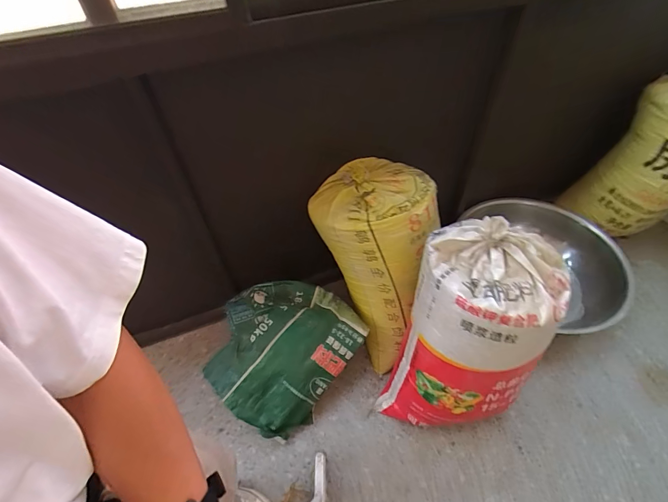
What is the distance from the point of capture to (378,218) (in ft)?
3.41

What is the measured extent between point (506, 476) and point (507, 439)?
0.356 feet

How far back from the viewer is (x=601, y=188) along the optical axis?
1515mm

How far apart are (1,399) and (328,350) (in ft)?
3.26

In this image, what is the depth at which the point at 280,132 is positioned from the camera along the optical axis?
120.7cm

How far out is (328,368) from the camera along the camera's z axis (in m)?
1.15

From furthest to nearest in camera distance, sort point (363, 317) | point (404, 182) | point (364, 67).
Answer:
1. point (363, 317)
2. point (404, 182)
3. point (364, 67)

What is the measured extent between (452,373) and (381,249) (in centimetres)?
39.7

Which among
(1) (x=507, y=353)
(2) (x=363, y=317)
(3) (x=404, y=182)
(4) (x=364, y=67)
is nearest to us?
(1) (x=507, y=353)

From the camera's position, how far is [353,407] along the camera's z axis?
1238 millimetres

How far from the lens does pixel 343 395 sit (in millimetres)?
1267

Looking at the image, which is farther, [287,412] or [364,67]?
[287,412]

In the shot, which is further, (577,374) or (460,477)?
(577,374)

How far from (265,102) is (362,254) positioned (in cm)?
55.6

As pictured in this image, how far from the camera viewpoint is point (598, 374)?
1254 millimetres

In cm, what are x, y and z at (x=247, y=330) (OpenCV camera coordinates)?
(-28.5, 26.1, 115.2)

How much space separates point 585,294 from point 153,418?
166.2 cm

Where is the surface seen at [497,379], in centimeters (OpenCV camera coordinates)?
(43.3, 34.0, 92.0)

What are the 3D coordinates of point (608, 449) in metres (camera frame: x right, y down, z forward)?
(0.889, 0.642, 1.127)

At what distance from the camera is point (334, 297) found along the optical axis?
1251 mm

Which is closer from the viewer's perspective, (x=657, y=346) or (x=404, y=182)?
(x=404, y=182)

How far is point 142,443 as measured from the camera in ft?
0.94

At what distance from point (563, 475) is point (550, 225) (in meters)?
0.94
